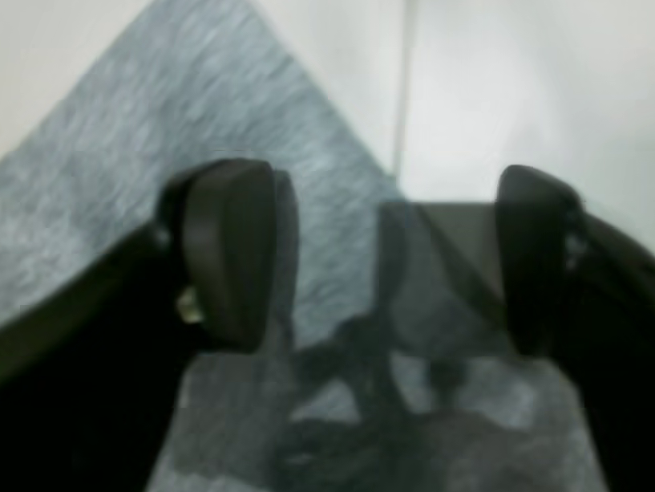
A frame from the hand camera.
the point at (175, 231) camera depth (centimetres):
8.6
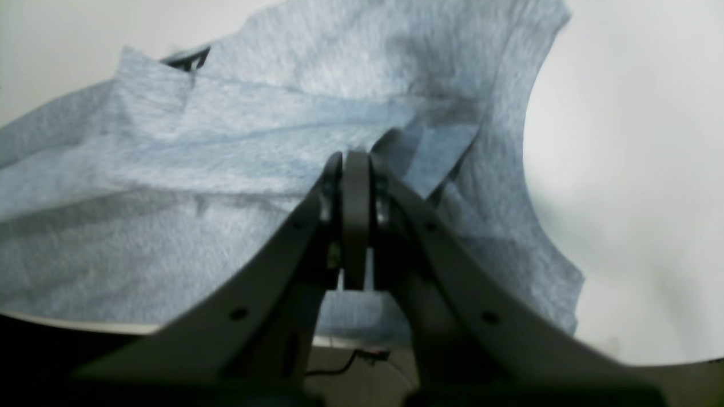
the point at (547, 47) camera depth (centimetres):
16.1
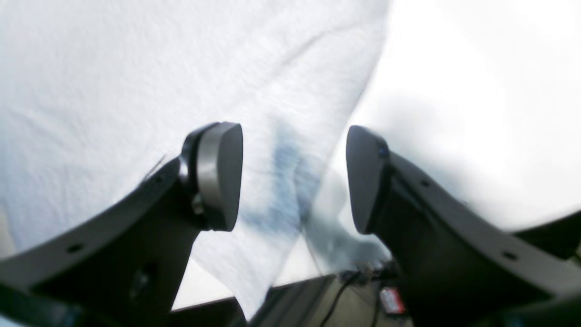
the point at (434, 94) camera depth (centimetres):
13.2
